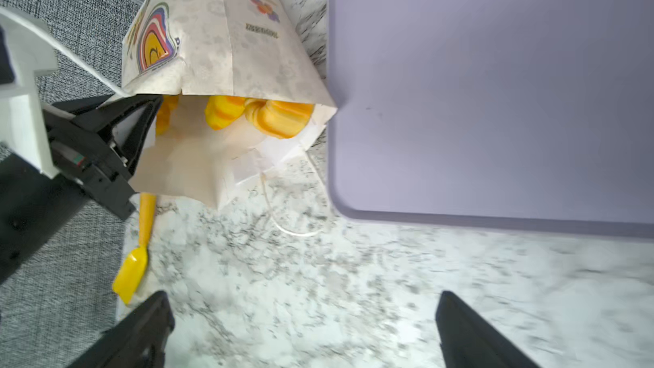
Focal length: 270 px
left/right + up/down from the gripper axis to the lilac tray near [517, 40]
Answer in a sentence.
The sideways and vertical offset from the gripper's axis to the lilac tray near [517, 40] is 17.3 cm to the right and 6.7 cm up.

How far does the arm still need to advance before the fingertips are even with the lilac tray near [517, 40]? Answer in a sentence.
The forward distance from the fingertips along the gripper's axis to the lilac tray near [517, 40] is 17.0 cm.

